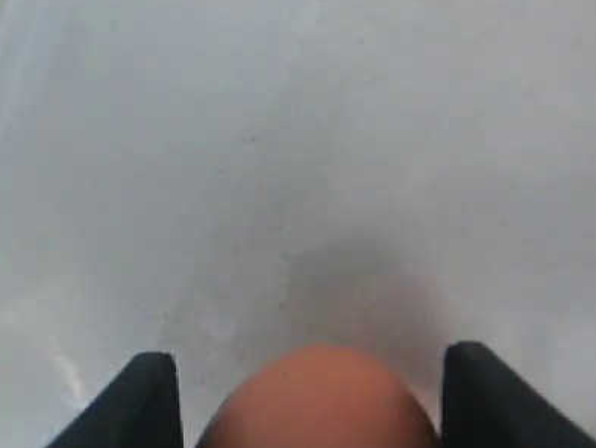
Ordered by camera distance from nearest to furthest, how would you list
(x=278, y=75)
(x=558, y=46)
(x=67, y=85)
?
(x=558, y=46), (x=278, y=75), (x=67, y=85)

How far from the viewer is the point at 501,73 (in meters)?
0.112

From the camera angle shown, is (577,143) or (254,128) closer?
(577,143)

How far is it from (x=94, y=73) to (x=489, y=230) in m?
0.083

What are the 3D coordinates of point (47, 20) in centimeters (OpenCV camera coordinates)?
(-5.1, -4.1, 15.2)

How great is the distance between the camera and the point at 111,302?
0.162 m

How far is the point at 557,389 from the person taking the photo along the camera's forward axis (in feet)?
0.397

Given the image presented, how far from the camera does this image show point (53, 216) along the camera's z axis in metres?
0.164

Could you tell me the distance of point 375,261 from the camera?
5.12 inches

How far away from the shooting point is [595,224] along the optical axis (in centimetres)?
11.2

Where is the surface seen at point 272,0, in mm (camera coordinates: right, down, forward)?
(-4, -38, 127)

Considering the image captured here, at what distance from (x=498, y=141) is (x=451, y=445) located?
47 millimetres

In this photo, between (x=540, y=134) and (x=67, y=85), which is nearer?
(x=540, y=134)

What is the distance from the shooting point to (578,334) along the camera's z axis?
11.7cm

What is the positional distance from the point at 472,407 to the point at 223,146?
0.065 metres

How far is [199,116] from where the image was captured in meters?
0.140

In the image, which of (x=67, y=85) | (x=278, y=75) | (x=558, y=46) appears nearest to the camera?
(x=558, y=46)

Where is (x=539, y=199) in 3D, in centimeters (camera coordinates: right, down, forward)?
(3.7, -0.4, 11.5)

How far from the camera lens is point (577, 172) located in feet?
0.364

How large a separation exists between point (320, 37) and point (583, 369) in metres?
0.068

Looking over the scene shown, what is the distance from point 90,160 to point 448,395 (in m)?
0.087

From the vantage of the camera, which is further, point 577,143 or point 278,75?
point 278,75
